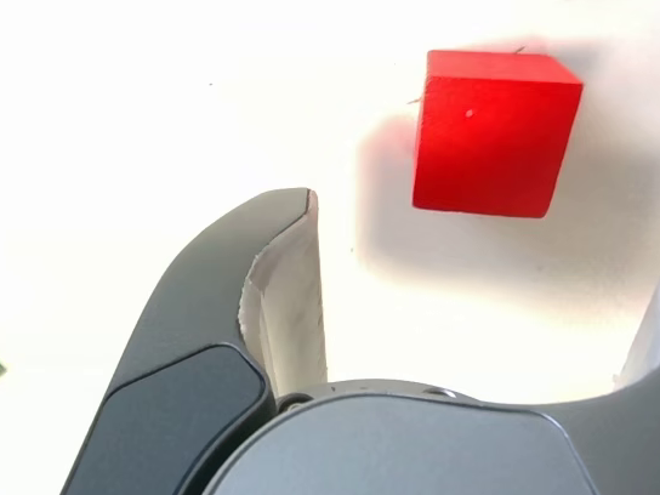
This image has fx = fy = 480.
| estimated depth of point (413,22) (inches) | 6.2 |
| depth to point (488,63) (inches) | 5.6 |
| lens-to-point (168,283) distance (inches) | 3.4 |
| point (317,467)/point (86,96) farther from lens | point (86,96) |
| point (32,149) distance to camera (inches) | 8.2 |
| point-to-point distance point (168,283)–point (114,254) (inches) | 6.6 |
